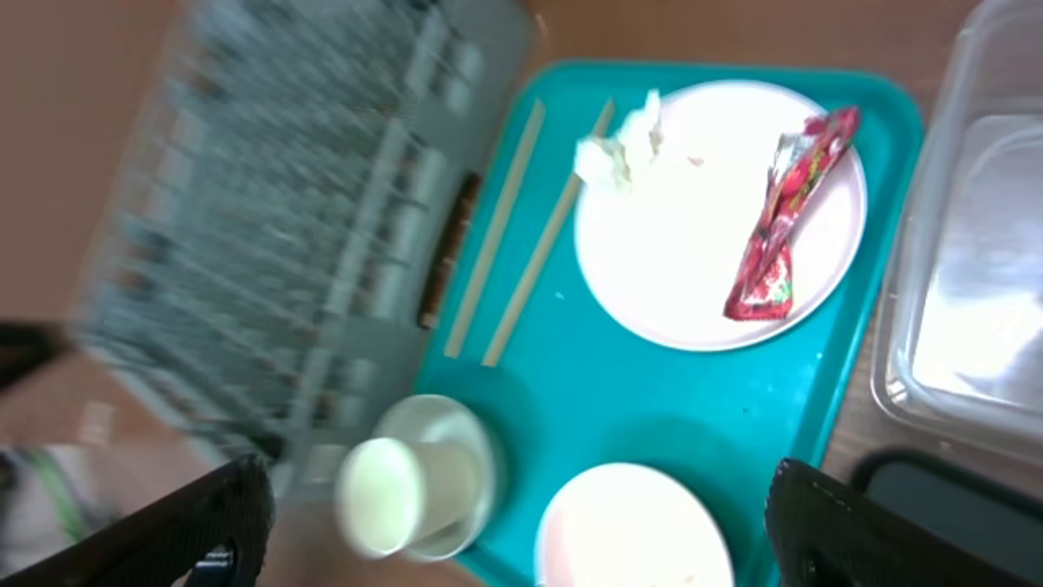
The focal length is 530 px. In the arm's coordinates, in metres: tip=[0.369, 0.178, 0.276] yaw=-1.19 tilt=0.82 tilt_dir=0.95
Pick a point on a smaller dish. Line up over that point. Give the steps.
Smaller dish: pixel (429, 418)
Spot straight below the gripper: (742, 440)
Gap right in the image ≈ -0.239 m
Gap up in the image ≈ 0.012 m
Image right, in the arm's axes = (cos(yaw), sin(yaw)) = (cos(-1.19), sin(-1.19)) = (0.372, -0.928)
Image up, in the arm's axes = (-sin(yaw), cos(yaw)) = (0.928, 0.372)
Move = gap right * image right + gap up * image up = -0.239 * (0.372, -0.928) + 0.012 * (0.928, 0.372) = (-0.078, 0.226) m
Target = tip + move = (0.369, 0.178) + (-0.078, 0.226) = (0.291, 0.404) m
Length of the move = sqrt((-0.078)^2 + 0.226^2) = 0.239 m
Lined up before the move (within 0.02 m)? 0.239 >= 0.02, so no
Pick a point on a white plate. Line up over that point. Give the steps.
White plate: pixel (660, 243)
Spot straight below the gripper: (742, 440)
Gap right in the image ≈ -0.043 m
Gap up in the image ≈ 0.136 m
Image right, in the arm's axes = (cos(yaw), sin(yaw)) = (cos(-1.19), sin(-1.19)) = (0.372, -0.928)
Image up, in the arm's axes = (-sin(yaw), cos(yaw)) = (0.928, 0.372)
Move = gap right * image right + gap up * image up = -0.043 * (0.372, -0.928) + 0.136 * (0.928, 0.372) = (0.110, 0.090) m
Target = tip + move = (0.369, 0.178) + (0.110, 0.090) = (0.479, 0.268) m
Length of the move = sqrt(0.110^2 + 0.090^2) = 0.142 m
Lined up before the move (within 0.02 m)? 0.142 >= 0.02, so no
